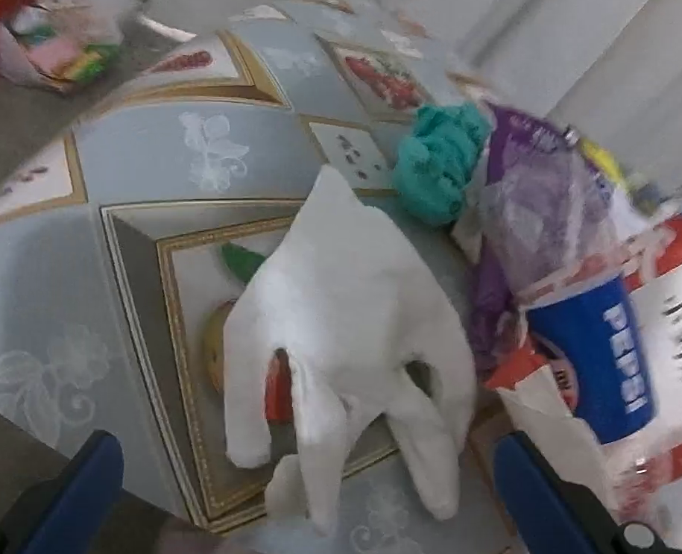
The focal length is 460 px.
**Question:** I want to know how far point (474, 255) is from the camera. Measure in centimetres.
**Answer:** It's about 30.2 centimetres away.

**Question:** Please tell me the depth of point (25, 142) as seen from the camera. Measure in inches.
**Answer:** 27.9 inches, roughly.

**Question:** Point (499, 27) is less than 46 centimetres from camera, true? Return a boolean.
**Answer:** false

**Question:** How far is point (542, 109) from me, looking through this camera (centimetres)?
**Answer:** Roughly 110.0 centimetres.

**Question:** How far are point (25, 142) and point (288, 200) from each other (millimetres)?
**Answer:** That's roughly 775 millimetres.

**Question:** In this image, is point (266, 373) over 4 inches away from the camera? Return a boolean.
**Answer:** true

